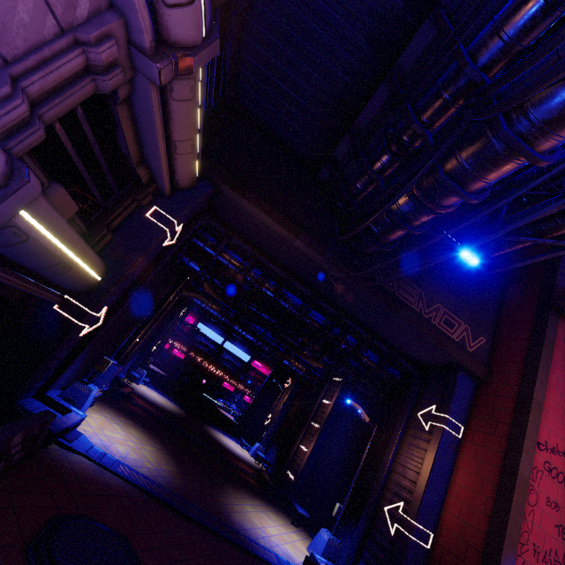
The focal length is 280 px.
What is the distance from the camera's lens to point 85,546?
519 centimetres

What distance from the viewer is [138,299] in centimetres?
1324

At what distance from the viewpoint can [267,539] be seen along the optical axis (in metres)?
10.5

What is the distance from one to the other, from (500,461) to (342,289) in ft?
25.8

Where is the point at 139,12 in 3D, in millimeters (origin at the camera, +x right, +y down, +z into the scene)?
(-2345, -4408, 4617)

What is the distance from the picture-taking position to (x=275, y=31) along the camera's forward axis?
848cm

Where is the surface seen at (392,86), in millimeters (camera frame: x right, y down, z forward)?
(2860, -5112, 7352)

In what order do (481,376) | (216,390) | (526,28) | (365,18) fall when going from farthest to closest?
(216,390) → (481,376) → (365,18) → (526,28)

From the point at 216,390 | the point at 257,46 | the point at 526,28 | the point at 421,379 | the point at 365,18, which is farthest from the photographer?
the point at 216,390

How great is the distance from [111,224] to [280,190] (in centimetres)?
599

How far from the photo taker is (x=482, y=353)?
1209 cm

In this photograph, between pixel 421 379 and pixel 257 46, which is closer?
pixel 257 46

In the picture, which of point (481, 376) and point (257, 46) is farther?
point (481, 376)

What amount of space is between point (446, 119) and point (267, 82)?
6.27 meters

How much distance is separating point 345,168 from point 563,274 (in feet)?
33.8

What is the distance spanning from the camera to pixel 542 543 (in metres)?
8.55

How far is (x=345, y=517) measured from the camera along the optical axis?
43.6 feet

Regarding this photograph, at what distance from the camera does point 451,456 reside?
1071 cm

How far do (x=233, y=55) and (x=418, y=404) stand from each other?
15687 mm

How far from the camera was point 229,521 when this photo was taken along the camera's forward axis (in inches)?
394

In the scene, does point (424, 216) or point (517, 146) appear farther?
point (424, 216)

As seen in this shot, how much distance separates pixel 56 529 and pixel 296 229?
9.68 metres

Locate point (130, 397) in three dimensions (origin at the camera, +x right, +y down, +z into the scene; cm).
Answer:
(-885, 670, 1642)
